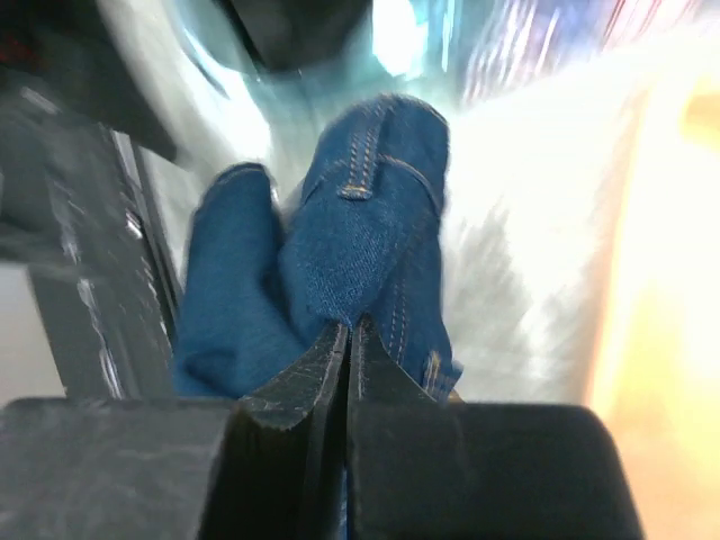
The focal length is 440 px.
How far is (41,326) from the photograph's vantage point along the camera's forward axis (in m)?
0.42

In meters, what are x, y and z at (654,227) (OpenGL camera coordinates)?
(0.209, 0.030, -0.320)

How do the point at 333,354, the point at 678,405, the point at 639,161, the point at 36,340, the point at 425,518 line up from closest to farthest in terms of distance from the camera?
1. the point at 425,518
2. the point at 333,354
3. the point at 639,161
4. the point at 678,405
5. the point at 36,340

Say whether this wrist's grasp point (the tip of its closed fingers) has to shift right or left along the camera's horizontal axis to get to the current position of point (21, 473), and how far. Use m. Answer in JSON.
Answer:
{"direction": "left", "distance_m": 0.019}

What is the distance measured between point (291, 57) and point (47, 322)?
0.34m

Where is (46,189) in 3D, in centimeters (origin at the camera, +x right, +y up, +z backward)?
(-29.7, 7.3, -40.4)

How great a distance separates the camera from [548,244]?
0.38m

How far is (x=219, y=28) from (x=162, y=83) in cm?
7.0

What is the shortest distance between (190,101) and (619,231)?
379 millimetres

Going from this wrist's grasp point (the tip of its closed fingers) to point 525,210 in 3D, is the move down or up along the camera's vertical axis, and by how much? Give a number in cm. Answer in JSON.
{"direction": "up", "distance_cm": 6.7}

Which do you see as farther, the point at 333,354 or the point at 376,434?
the point at 333,354

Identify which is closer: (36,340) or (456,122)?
(456,122)

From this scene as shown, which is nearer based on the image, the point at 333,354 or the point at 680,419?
the point at 333,354

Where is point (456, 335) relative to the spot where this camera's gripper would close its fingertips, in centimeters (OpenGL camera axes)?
(8.3, -4.1, -24.2)

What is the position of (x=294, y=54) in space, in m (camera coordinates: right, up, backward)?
(-0.060, 0.173, -0.356)

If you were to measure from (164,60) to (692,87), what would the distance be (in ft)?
1.39

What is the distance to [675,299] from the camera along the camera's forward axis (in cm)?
37.1

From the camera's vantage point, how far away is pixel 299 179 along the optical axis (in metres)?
0.39

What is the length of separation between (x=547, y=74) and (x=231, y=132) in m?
0.27

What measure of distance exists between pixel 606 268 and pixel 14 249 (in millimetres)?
532

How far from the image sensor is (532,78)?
36.5 centimetres

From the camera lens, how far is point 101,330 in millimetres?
413

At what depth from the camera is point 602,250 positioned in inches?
14.67

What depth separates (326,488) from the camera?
0.07 m

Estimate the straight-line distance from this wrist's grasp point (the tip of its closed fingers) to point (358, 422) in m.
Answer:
0.12

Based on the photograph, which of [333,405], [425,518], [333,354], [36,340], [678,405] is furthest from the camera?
[36,340]

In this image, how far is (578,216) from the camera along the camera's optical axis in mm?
373
